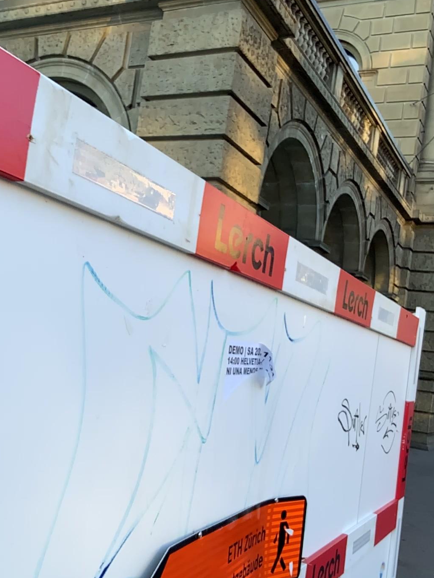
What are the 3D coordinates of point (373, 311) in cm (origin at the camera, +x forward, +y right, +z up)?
(279, 64, -9)

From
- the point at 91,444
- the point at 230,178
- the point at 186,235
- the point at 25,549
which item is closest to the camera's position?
the point at 25,549

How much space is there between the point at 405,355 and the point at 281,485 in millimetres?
1551

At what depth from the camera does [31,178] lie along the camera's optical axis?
35.5 inches

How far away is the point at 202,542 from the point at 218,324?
1.58 ft

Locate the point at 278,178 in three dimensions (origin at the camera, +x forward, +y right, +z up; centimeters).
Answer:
(173, 16, 28)

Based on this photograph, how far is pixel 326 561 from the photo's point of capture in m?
2.22

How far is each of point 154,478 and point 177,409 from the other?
0.15m

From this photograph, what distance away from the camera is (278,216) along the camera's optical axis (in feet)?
5.69

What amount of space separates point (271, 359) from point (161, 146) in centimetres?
76

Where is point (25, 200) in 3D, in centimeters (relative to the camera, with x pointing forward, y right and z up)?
(93, -27, 12)

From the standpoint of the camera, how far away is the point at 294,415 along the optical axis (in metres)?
1.99

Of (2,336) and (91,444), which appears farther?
(91,444)

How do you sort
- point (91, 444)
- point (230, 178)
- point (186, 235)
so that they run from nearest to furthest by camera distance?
point (91, 444) < point (186, 235) < point (230, 178)

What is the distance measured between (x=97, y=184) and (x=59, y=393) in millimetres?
327

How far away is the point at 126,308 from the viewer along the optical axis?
1176 millimetres

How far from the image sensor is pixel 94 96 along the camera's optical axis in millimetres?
1045

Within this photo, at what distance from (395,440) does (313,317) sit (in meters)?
1.58

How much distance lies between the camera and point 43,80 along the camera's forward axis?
3.05ft

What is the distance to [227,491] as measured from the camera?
5.28 feet

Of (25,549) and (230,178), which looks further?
(230,178)

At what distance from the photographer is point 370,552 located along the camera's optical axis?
3167 mm

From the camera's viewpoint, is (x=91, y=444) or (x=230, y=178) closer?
(x=91, y=444)
